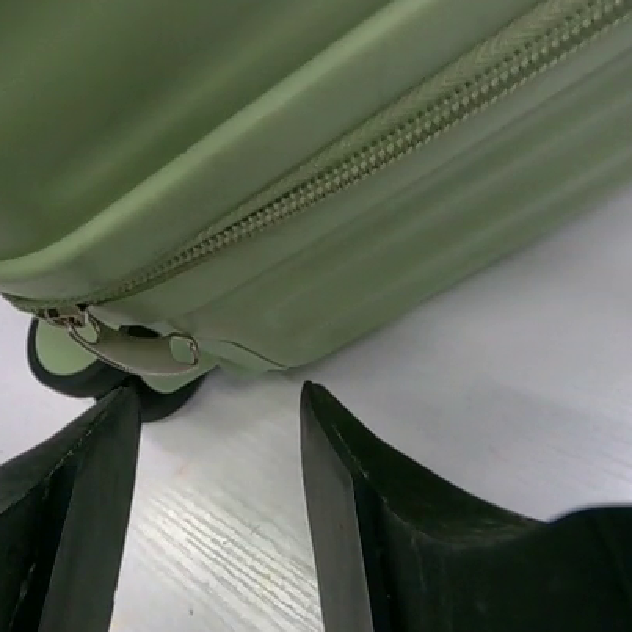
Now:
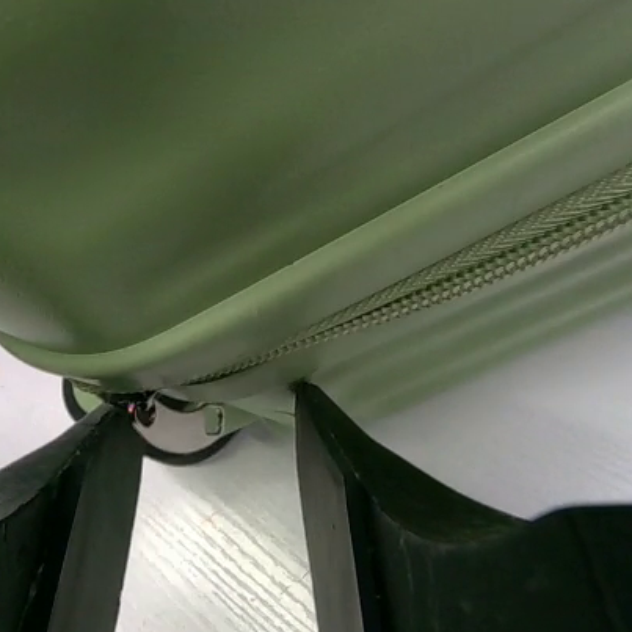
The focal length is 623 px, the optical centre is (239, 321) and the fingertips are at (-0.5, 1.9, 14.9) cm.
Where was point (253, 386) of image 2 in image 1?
[194, 298]
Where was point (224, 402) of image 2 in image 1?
[168, 328]
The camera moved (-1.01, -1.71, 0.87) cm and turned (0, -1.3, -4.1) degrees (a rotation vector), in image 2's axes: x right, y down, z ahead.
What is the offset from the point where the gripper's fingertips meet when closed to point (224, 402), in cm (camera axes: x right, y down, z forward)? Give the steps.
Match in image 1: (168, 328)
Lens distortion: small
Corrected for the turn = (168, 328) rotated by (0, 1.3, 4.1) degrees = (182, 323)
Shift in y = 323 - 402 = -79 px
Pixels from centre = 323 - 321 = 2 px
Depth = (focal length · move down - pixels from centre · move ahead) / shift = (623 · (-1.71) - 2 · 0.87) / (-79) = (-1065.33 - 1.74) / (-79) = -1067.07 / (-79) = 13.5 cm
Right of the camera = (x - centre x) · depth / focal length = (224 - 239) · 13.5 / 623 = -0.3 cm
Down from the camera = (y - centre y) · depth / focal length = (402 - 321) · 13.5 / 623 = 1.8 cm
Offset = (right, down, depth) - fingertips = (-0.3, 1.8, 13.5) - (-0.5, 1.9, 14.9) = (0.2, -0.1, -1.4) cm
Between the fingers? maybe
